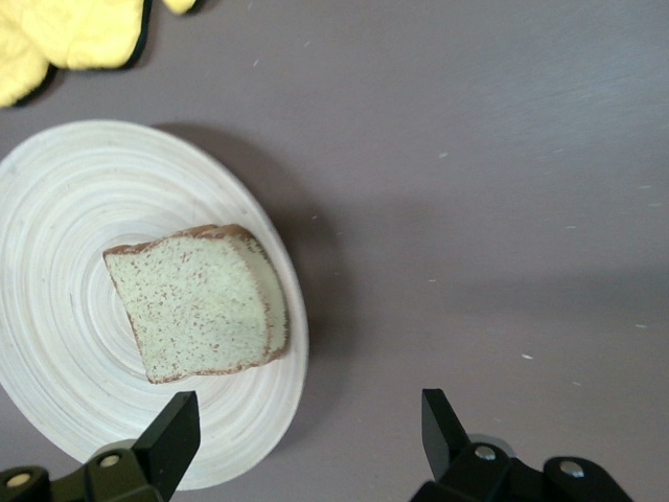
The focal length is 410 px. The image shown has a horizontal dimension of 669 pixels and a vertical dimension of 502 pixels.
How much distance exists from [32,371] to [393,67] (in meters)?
0.396

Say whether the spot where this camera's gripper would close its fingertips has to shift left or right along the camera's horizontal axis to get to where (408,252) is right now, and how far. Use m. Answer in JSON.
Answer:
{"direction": "right", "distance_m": 0.061}

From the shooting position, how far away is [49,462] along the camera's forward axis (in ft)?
1.356

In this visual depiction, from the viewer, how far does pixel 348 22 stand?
0.264 meters

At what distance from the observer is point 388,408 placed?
0.315 m

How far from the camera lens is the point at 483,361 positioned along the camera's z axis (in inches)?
11.36

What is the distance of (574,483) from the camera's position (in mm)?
91

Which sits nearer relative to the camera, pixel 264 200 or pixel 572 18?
pixel 572 18

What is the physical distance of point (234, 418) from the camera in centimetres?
32.1

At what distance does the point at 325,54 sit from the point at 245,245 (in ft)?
0.457

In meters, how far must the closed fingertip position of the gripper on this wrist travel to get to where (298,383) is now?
0.125

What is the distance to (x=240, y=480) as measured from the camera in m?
0.367

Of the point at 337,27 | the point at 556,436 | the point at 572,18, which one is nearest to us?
the point at 572,18

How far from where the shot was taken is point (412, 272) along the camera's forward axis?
0.945ft

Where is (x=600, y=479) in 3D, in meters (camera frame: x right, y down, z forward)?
(0.061, 0.053, 0.093)

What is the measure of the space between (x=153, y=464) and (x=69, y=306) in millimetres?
291

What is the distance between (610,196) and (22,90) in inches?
17.32

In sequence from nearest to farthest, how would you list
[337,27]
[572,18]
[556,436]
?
1. [572,18]
2. [337,27]
3. [556,436]

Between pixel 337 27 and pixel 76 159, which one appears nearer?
pixel 337 27

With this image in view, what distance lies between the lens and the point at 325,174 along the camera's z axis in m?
0.289

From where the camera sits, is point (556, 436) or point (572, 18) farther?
point (556, 436)

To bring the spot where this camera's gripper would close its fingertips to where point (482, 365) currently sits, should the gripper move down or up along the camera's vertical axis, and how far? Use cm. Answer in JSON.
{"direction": "down", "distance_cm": 2.1}

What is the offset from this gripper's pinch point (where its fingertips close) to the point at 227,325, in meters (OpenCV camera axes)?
(-0.067, -0.008, 0.124)

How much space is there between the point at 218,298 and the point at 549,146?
0.240 m

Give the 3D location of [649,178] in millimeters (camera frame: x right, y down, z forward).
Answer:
(188, -45, 242)

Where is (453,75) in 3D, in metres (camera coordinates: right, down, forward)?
(0.074, -0.112, 0.256)

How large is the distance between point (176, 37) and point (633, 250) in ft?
1.133
